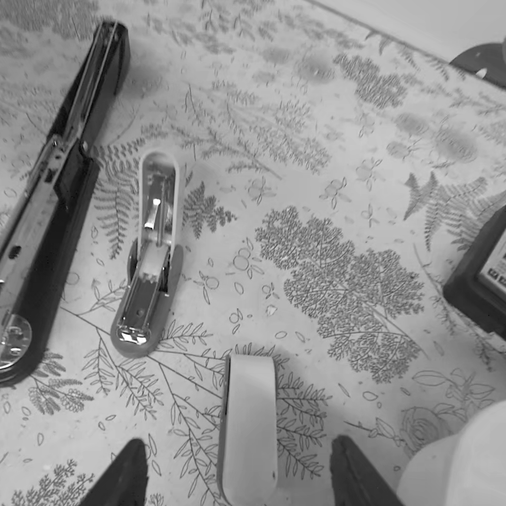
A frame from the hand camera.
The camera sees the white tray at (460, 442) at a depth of 128 mm.
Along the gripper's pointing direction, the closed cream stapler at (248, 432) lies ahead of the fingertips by 42 mm.
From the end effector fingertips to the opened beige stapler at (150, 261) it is 128 mm.
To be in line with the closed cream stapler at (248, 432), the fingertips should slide 5 mm right.
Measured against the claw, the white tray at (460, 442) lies right.
